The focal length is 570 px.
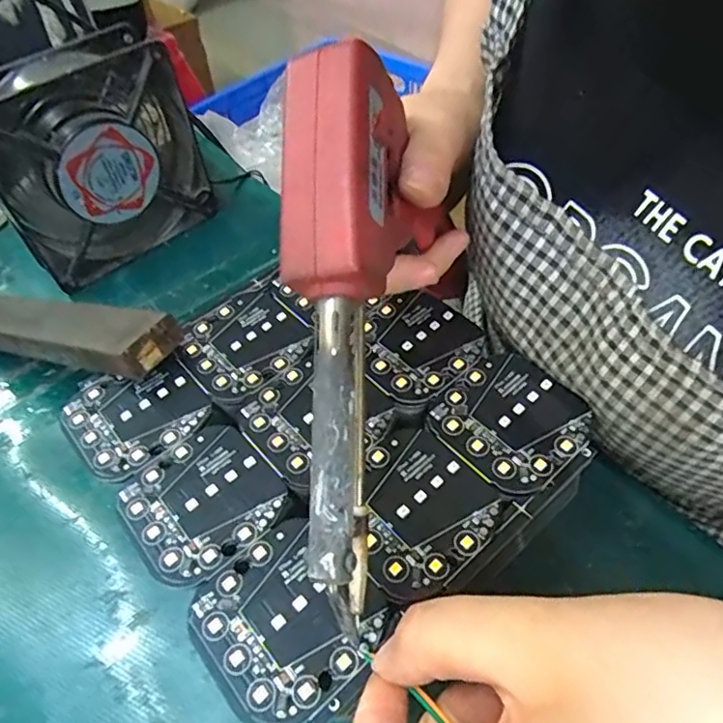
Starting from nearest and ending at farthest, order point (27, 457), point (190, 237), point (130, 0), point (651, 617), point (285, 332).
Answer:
point (651, 617) → point (285, 332) → point (27, 457) → point (190, 237) → point (130, 0)

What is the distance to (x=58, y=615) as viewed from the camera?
0.241 m

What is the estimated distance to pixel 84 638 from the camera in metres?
0.235

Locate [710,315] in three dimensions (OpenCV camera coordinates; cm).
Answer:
(11.0, -1.5, 18.0)

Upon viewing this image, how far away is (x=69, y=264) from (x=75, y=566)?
0.195 m

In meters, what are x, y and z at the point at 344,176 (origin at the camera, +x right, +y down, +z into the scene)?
(-0.005, -0.055, 0.168)

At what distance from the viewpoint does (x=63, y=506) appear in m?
0.270

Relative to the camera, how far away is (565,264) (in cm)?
21.0

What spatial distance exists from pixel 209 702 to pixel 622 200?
0.801 ft

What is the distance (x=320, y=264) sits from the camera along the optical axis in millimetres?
167

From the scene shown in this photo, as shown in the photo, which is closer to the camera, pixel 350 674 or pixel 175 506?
pixel 350 674

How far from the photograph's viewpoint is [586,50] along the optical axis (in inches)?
7.88

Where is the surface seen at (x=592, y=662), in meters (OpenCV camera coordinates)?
(0.051, 0.066, 0.125)

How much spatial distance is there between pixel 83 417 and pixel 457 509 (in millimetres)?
157

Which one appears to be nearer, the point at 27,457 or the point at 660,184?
the point at 660,184

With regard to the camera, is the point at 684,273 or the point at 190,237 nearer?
the point at 684,273

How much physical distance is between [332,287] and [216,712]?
168mm

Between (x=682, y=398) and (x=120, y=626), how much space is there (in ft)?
0.760

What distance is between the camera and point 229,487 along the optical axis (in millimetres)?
212

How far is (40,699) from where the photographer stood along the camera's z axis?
22.0 centimetres

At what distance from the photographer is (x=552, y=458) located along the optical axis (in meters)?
0.211

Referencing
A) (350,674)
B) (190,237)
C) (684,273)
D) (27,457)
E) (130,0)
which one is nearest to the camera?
(350,674)

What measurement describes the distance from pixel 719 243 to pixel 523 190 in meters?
0.066
